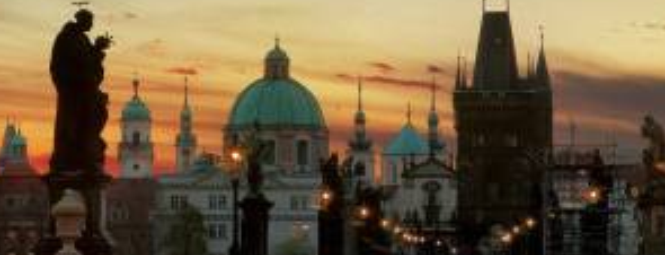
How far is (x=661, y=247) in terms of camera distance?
5046 centimetres

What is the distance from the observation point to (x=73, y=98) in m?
26.7

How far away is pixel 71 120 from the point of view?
26677 mm

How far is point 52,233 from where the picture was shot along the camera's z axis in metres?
25.3

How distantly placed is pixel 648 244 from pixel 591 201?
16527mm

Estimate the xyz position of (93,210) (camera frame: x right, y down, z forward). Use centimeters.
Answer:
(-341, 119, 2696)

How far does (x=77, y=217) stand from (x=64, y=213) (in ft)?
0.80

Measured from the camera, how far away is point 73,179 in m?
26.5

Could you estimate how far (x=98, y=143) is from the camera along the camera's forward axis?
88.1 ft

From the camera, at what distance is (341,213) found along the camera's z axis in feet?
235

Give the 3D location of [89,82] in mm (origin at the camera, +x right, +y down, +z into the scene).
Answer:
(-3440, -635, 26729)

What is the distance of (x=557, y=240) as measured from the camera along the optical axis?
79.2 metres

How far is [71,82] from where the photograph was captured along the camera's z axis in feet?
87.4

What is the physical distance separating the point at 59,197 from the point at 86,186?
1.93ft

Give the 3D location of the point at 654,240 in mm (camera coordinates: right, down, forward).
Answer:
(8707, 3043, 50407)
